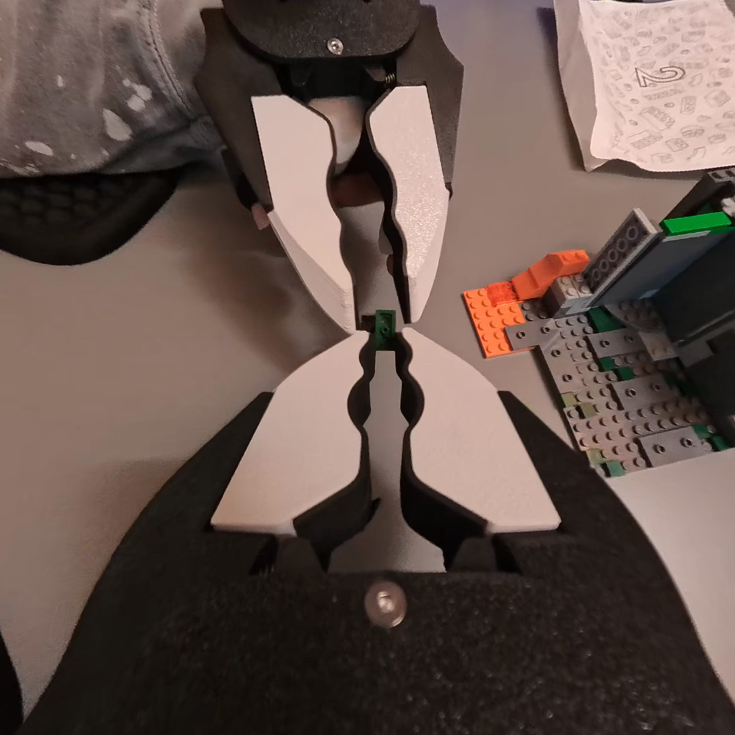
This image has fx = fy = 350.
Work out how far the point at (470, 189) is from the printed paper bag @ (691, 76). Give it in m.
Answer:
0.247 metres
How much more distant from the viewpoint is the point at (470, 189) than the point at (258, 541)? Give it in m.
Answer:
0.202 metres
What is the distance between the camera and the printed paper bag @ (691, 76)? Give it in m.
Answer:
0.291 metres
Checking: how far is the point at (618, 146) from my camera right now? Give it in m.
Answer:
0.263 metres
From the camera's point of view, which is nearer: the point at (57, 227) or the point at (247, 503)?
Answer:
The point at (247, 503)
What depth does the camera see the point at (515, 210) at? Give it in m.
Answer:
0.256 metres
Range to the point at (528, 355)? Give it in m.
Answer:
0.212 metres
